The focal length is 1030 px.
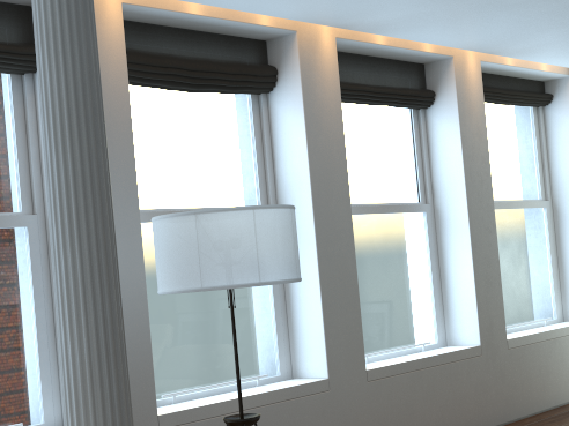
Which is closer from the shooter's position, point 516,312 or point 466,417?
point 466,417

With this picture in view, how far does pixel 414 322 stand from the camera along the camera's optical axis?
804cm

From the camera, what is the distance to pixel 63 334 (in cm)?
261

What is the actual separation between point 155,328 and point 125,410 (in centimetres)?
358

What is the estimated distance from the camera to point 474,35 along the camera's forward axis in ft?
24.5

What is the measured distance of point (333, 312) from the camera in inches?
270

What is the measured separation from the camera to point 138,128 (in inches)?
248

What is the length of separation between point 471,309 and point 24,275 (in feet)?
12.8

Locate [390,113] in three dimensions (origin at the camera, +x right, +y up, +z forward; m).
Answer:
(0.84, 0.79, 8.15)

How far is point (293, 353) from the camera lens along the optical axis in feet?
22.9

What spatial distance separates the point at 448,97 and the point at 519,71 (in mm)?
1218

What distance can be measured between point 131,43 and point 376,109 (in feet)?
8.01

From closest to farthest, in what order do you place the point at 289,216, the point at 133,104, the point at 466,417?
the point at 289,216 < the point at 133,104 < the point at 466,417

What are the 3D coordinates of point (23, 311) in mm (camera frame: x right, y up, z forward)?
(-1400, -530, 5556)

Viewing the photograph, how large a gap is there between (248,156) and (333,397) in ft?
5.64

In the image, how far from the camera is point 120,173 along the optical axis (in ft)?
18.7

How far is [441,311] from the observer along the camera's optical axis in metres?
8.30

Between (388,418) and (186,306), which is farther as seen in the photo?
(388,418)

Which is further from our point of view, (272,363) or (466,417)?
(466,417)

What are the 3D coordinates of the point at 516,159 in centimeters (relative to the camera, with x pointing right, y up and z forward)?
(215, 49, 947)

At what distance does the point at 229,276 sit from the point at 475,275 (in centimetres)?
393

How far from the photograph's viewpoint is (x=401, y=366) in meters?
7.33

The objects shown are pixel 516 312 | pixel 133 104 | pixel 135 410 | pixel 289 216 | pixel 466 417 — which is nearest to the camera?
pixel 289 216
